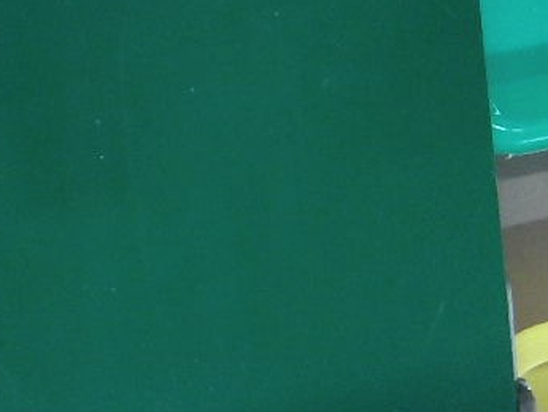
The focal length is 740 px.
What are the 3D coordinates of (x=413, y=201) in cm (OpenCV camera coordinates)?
(3.7, -0.1, 19.9)

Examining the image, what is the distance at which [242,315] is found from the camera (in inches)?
7.74

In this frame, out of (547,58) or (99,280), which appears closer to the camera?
(99,280)

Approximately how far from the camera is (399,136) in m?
0.195

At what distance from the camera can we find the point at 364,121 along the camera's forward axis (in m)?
0.193

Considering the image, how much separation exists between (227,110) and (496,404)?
113mm

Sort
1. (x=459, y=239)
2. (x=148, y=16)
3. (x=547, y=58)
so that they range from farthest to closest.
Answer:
1. (x=547, y=58)
2. (x=459, y=239)
3. (x=148, y=16)

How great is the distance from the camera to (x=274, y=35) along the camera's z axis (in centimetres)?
18.4

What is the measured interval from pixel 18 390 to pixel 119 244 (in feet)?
0.152

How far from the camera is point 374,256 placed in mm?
200

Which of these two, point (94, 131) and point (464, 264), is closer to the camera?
point (94, 131)

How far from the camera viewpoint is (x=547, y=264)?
0.295 meters

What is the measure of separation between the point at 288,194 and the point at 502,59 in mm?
122

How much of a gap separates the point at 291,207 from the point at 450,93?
2.00 inches

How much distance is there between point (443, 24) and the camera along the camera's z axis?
0.191 metres

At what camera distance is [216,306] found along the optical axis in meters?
0.195

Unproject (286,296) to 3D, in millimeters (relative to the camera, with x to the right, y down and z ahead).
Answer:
(3, 24, 198)

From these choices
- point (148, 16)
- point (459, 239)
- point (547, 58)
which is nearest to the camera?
point (148, 16)

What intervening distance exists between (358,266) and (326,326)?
18 millimetres

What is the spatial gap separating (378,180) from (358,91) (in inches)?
0.95

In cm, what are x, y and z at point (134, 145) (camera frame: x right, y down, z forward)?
(-3.5, -1.5, 18.2)

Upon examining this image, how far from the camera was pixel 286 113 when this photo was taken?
18.8 centimetres

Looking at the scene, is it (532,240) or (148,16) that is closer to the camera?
(148,16)
